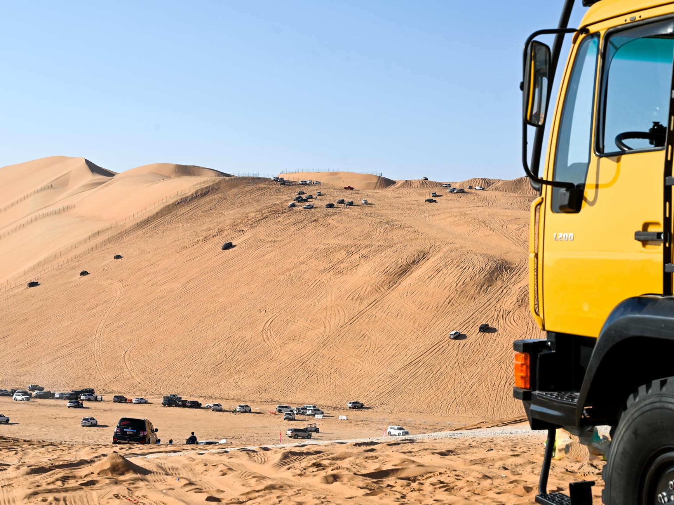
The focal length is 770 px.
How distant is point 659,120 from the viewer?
17.6 feet

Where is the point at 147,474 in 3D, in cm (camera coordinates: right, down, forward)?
(-283, 332, 1150)

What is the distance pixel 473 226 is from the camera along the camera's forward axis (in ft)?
255

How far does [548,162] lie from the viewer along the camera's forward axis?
20.7 ft

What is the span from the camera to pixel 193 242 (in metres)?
77.0

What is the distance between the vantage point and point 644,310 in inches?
196

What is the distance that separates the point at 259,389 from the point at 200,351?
28.1 feet

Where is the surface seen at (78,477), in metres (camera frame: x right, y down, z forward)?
(-3.66, 3.18, 10.87)

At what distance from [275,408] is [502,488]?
32.9 metres

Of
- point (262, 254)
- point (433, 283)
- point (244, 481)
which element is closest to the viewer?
point (244, 481)

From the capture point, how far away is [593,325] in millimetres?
5861

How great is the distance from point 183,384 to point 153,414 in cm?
1156

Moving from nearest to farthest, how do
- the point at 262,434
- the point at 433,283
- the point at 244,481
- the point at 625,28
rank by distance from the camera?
the point at 625,28 < the point at 244,481 < the point at 262,434 < the point at 433,283

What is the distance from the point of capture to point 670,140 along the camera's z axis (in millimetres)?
5013

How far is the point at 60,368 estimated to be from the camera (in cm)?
5322

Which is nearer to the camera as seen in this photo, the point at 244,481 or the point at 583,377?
the point at 583,377

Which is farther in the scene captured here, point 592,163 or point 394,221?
point 394,221

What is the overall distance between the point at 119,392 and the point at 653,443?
4572 cm

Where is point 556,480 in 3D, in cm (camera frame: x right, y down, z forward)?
(301, 312, 1061)

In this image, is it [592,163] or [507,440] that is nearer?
[592,163]

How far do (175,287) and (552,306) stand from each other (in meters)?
62.0

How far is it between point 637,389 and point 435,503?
13.8 ft

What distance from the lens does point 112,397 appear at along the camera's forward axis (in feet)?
148
